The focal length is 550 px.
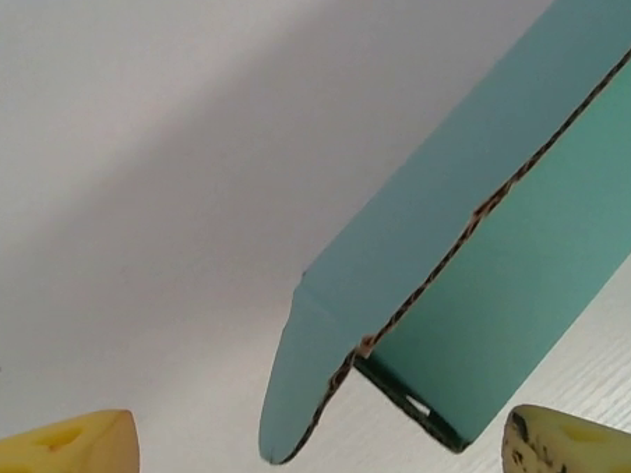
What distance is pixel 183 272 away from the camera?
221mm

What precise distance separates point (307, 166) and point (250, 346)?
0.077m

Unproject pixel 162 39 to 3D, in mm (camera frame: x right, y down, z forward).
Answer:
(-66, -85, 233)

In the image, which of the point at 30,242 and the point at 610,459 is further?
the point at 30,242

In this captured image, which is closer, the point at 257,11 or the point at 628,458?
the point at 628,458

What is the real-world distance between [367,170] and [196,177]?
71mm

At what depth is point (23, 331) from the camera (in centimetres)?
21.8

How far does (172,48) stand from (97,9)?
3.8 cm

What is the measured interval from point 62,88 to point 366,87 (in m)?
0.129

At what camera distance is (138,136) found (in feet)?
0.749

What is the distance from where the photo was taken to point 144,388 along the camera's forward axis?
0.708ft

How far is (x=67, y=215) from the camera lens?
22.4 centimetres

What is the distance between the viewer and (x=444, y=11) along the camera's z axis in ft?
0.771

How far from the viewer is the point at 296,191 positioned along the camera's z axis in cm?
22.6

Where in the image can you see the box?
[540,219]

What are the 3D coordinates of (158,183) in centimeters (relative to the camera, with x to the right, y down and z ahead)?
(-6.5, -2.2, 22.6)

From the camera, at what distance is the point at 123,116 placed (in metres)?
0.229
